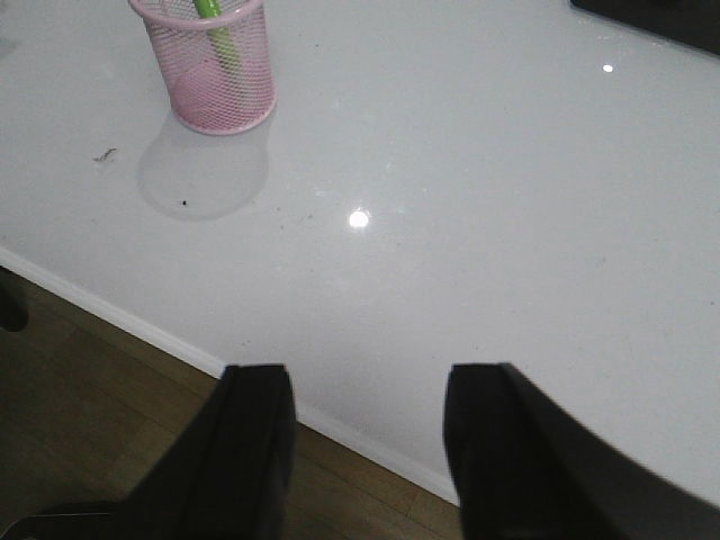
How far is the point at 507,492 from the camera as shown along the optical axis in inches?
3.13

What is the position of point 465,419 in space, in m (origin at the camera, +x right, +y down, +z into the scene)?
(0.019, 0.028, 0.096)

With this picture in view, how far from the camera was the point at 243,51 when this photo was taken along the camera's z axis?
0.37 m

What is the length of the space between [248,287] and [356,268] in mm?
72

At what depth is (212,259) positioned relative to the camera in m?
0.37

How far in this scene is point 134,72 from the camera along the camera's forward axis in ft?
1.50

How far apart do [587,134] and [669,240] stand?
10.4 centimetres

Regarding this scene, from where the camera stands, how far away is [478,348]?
34.3cm

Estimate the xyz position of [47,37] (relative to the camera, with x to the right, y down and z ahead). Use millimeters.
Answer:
(-263, -187, 475)

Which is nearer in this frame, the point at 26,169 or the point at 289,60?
the point at 26,169

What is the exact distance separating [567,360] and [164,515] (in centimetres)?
31.0

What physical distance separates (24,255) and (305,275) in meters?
0.18

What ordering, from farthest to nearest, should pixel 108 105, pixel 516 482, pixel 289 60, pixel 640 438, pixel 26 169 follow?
1. pixel 289 60
2. pixel 108 105
3. pixel 26 169
4. pixel 640 438
5. pixel 516 482

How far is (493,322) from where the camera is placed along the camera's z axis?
352 mm

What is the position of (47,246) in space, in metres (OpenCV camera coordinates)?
(-0.205, -0.007, 0.371)

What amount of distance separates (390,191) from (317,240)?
0.219 feet

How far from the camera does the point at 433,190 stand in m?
0.40

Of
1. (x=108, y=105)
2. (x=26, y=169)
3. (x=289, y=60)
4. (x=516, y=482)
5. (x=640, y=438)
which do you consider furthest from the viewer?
(x=289, y=60)

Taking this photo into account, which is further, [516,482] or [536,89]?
[536,89]

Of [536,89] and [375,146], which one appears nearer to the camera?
[375,146]

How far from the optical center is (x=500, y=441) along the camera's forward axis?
0.09 meters

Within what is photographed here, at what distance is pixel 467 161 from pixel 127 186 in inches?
9.81

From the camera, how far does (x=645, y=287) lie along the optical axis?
368 mm
